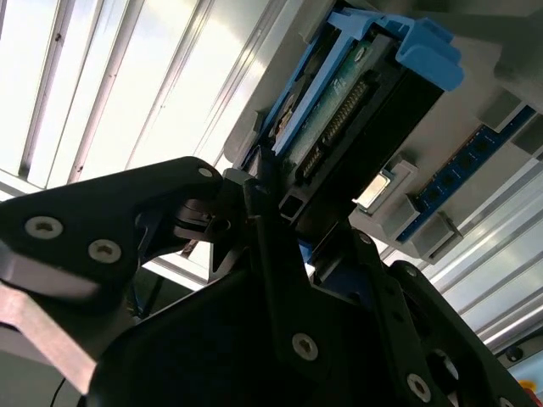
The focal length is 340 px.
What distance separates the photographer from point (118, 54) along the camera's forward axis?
0.241 m

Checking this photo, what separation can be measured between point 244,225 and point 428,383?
6.1 centimetres

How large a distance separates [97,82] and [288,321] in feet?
0.838

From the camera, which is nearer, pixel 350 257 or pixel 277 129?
pixel 350 257

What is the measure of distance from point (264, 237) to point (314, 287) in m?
0.019

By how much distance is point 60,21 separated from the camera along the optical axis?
0.232 m

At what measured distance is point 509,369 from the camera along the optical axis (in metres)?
0.349

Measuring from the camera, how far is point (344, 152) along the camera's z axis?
0.103 meters

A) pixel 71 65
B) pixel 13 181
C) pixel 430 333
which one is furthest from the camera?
pixel 13 181

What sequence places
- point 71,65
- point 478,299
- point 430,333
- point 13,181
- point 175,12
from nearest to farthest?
point 430,333, point 175,12, point 71,65, point 13,181, point 478,299

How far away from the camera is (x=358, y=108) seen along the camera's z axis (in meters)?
0.102

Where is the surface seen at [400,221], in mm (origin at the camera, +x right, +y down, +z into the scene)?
(106, 16, 271)

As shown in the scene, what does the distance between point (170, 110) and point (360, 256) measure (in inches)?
8.10

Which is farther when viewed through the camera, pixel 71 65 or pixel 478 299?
pixel 478 299

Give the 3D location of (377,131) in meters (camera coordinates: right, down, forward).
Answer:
(0.032, -0.021, 0.098)

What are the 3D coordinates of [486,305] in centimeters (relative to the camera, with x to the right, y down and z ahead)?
(22.8, 10.9, 35.0)

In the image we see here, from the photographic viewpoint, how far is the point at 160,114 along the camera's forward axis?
26.3cm

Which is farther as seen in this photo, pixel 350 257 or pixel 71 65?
pixel 71 65

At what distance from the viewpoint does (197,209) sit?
102 millimetres

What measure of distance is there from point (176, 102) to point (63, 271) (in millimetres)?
218

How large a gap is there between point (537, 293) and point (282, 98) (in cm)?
33.3

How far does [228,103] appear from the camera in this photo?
25.5 cm

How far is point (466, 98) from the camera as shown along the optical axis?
0.772 ft
